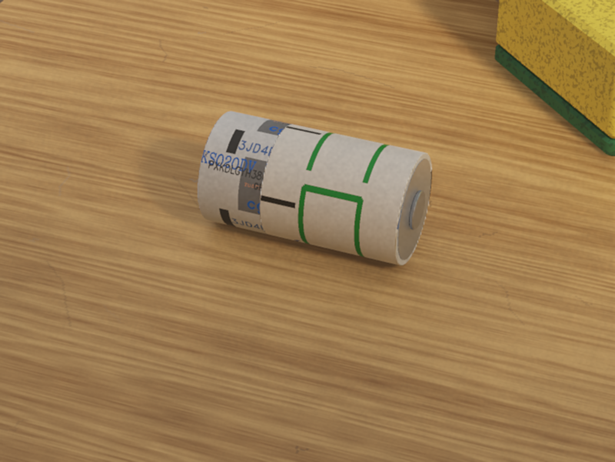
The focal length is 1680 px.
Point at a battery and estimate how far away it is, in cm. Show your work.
Location: (315, 186)
Opposite edges: (202, 160), (426, 212)
Size in the image = sqrt((426 - 202)**2 + (212 - 160)**2) = 230 px
Real size ~ 6.6 cm
Depth = focal length * real size / size in the image = 1680 * 6.6 / 230 = 48.2 cm
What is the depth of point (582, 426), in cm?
43.2
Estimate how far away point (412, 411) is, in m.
0.436
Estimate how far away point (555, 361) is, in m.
0.453
